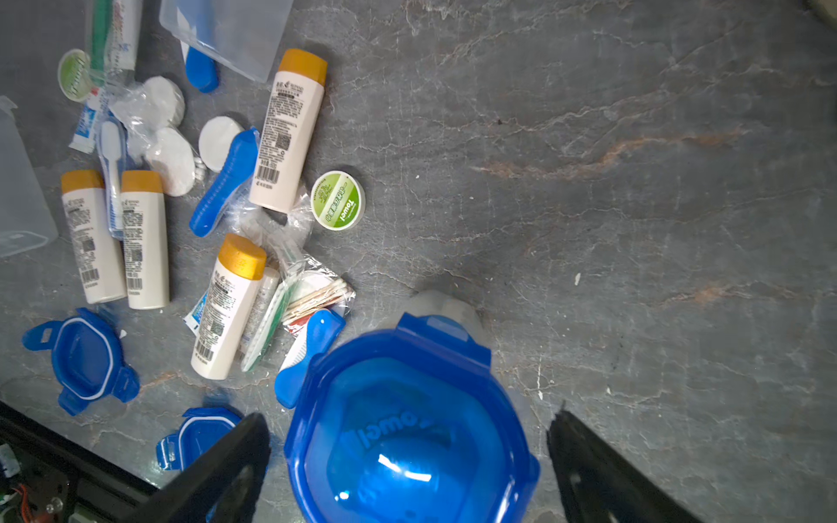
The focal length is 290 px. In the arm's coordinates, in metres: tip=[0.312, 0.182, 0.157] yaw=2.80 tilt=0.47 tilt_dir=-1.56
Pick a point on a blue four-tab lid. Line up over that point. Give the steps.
Blue four-tab lid: pixel (405, 445)
Spot straight below the gripper: (412, 425)
Gap right in the picture ≈ -0.003 m
Gap up in the picture ≈ -0.007 m
Picture right, in the arm's axes = (cos(yaw), sin(yaw)) = (cos(2.80), sin(2.80)) = (-0.942, 0.335)
Picture up, in the arm's axes = (-sin(yaw), cos(yaw)) = (-0.335, -0.942)
Move = gap right × picture right + gap up × picture up = -0.003 × (-0.942, 0.335) + (-0.007) × (-0.335, -0.942) = (0.005, 0.006) m
Target = tip + move = (0.312, 0.182) + (0.005, 0.006) = (0.317, 0.188) m
Length of the move = √(0.005² + 0.006²) = 0.008 m
Lined up already (within 0.02 m)? 0.008 < 0.02, so yes
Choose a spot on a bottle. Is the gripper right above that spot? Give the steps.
Bottle: pixel (294, 102)
Spot straight below the gripper: (412, 425)
Gap right in the picture ≈ -0.116 m
Gap up in the picture ≈ 0.162 m
Picture right, in the arm's axes = (cos(yaw), sin(yaw)) = (cos(2.80), sin(2.80)) = (-0.942, 0.335)
Picture up, in the arm's axes = (-sin(yaw), cos(yaw)) = (-0.335, -0.942)
Move = gap right × picture right + gap up × picture up = -0.116 × (-0.942, 0.335) + 0.162 × (-0.335, -0.942) = (0.055, -0.191) m
Target = tip + move = (0.312, 0.182) + (0.055, -0.191) = (0.367, -0.009) m
Length of the move = √(0.055² + (-0.191)²) = 0.199 m
Lined up (within 0.02 m)? 0.199 ≥ 0.02, so no
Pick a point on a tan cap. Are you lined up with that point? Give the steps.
Tan cap: pixel (301, 62)
Spot straight below the gripper: (412, 425)
Gap right in the picture ≈ -0.111 m
Gap up in the picture ≈ 0.191 m
Picture right, in the arm's axes = (cos(yaw), sin(yaw)) = (cos(2.80), sin(2.80)) = (-0.942, 0.335)
Picture up, in the arm's axes = (-sin(yaw), cos(yaw)) = (-0.335, -0.942)
Move = gap right × picture right + gap up × picture up = -0.111 × (-0.942, 0.335) + 0.191 × (-0.335, -0.942) = (0.041, -0.217) m
Target = tip + move = (0.312, 0.182) + (0.041, -0.217) = (0.353, -0.035) m
Length of the move = √(0.041² + (-0.217)²) = 0.221 m
Lined up (within 0.02 m)? 0.221 ≥ 0.02, so no
